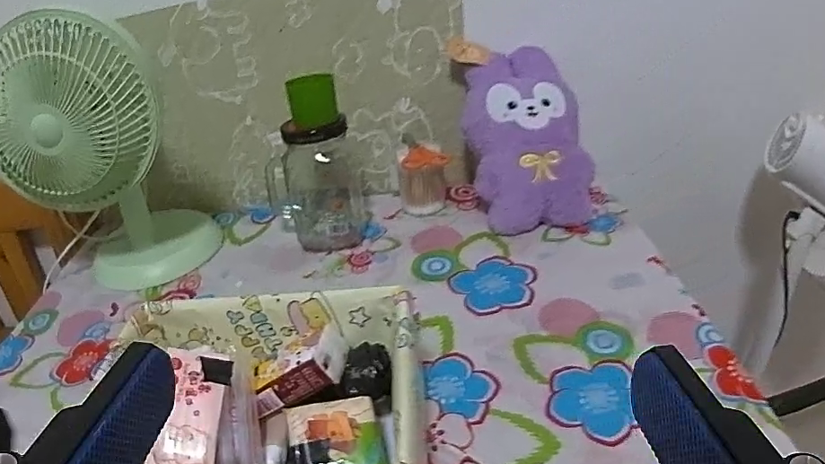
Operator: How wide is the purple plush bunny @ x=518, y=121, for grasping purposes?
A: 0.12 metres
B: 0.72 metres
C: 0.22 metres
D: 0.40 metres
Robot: A: 0.12 metres
